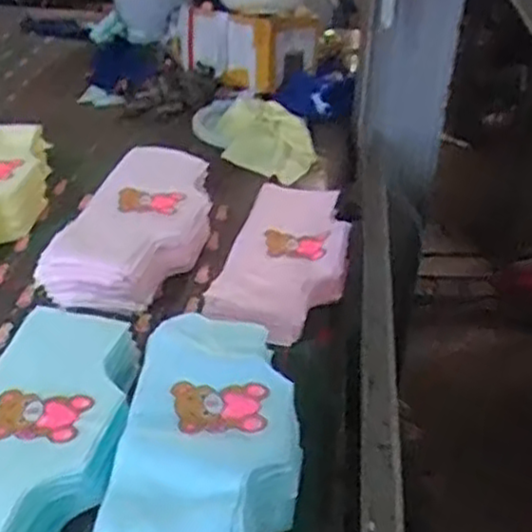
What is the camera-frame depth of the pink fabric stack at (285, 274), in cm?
92.8
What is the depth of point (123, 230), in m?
0.919
